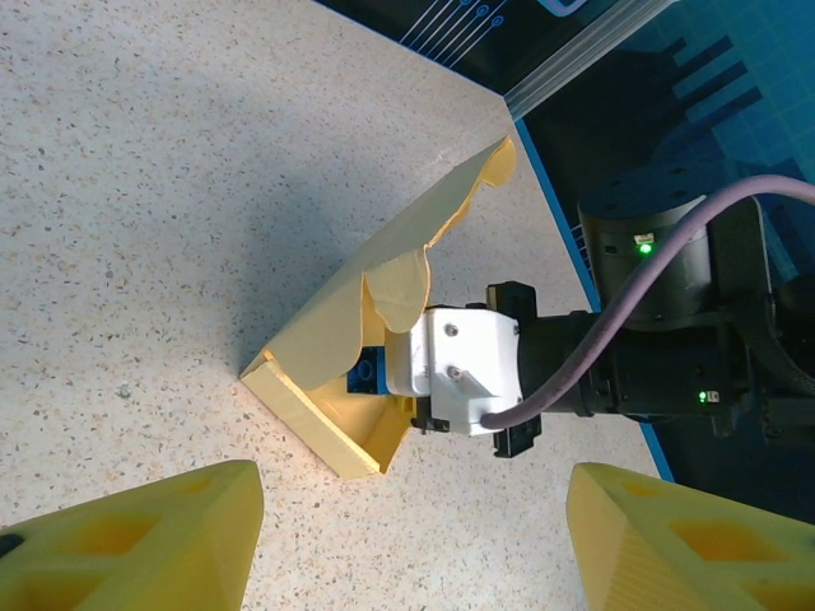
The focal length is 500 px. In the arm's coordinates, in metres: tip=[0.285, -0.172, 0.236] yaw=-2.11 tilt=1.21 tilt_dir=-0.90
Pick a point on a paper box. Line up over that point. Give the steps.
Paper box: pixel (334, 334)
Going straight down, the gripper lands at: (92, 569)
Gap right in the picture ≈ 0.051 m
Gap up in the picture ≈ 0.102 m
Picture right, in the arm's axes = (cos(yaw), sin(yaw)) = (cos(-2.11), sin(-2.11)) = (-0.513, -0.858)
Picture up, in the arm's axes = (-sin(yaw), cos(yaw)) = (0.858, -0.513)
Move = gap right × picture right + gap up × picture up = 0.051 × (-0.513, -0.858) + 0.102 × (0.858, -0.513) = (0.061, -0.096) m
New position = tip + move = (0.285, -0.172) + (0.061, -0.096) = (0.346, -0.268) m
Length of the move = √(0.061² + (-0.096)²) = 0.114 m
Lined up already (within 0.02 m)? 0.114 ≥ 0.02, so no
